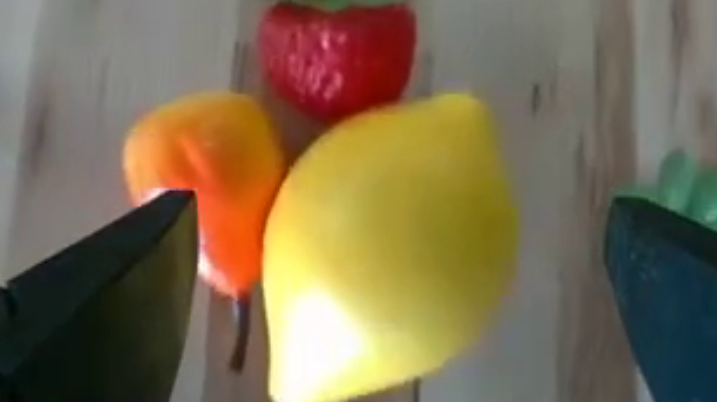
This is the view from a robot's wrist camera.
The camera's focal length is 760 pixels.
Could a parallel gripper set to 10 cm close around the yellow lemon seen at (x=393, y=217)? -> yep
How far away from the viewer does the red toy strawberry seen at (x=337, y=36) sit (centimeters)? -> It's 14.0 cm away.
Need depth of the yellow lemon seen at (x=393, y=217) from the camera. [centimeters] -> About 12.4 cm.
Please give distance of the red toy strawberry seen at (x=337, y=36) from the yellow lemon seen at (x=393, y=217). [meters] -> Close to 0.036 m.
